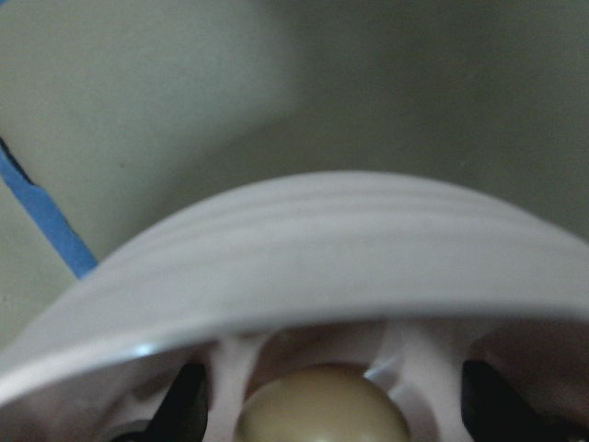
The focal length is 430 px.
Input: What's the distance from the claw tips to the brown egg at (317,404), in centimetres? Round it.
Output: 4
